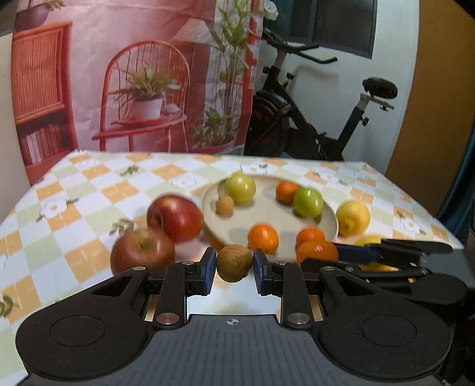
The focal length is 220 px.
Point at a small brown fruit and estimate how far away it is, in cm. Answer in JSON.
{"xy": [234, 259], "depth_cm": 14.9}
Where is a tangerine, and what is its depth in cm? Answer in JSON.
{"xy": [286, 189], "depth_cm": 35.1}
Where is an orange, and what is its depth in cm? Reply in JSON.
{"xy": [263, 236], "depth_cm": 24.7}
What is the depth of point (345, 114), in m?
1.285
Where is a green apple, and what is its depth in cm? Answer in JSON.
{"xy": [307, 199], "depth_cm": 31.6}
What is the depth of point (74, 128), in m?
0.592
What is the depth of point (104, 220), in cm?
28.1
